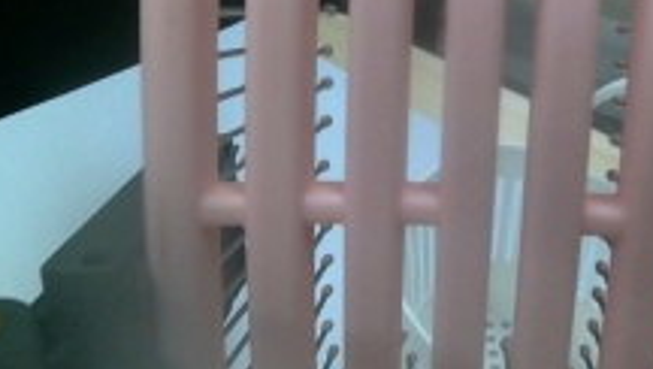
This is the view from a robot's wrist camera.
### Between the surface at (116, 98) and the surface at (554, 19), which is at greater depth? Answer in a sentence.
That would be the surface at (116, 98).

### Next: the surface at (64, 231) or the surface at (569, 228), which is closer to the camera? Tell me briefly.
the surface at (569, 228)

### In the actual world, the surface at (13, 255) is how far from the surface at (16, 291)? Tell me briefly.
Roughly 1.2 in in a straight line.

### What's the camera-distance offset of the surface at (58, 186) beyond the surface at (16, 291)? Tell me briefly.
2.7 in farther.

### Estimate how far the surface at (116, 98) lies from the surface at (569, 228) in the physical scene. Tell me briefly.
About 19.7 in apart.

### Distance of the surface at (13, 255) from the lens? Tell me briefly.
Estimated at 15.7 in.

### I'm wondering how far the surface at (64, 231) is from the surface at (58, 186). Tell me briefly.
Around 1.9 in, point to point.

